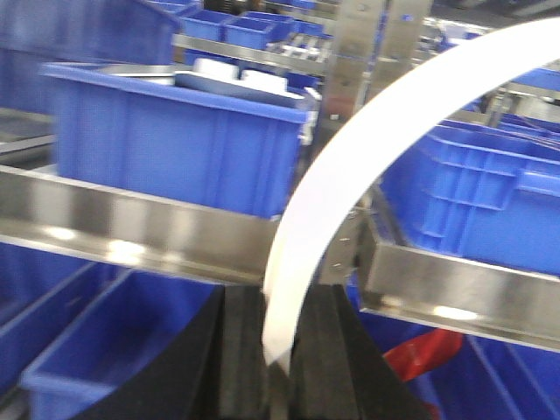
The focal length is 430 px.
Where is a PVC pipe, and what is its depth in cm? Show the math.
Position in the image: (319, 193)
Opposite edges: (266, 301), (508, 27)
Apparent size = sqrt((508 - 266)**2 + (301 - 27)**2) = 366 px
Real size ~ 7.9 cm
Depth = focal length * real size / apparent size = 430 * 7.9 / 366 = 9.3 cm
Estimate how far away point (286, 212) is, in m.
0.106
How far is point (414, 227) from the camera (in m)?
0.608
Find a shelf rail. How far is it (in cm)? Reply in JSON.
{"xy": [132, 227], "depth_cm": 59.5}
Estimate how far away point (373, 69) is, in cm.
58.7
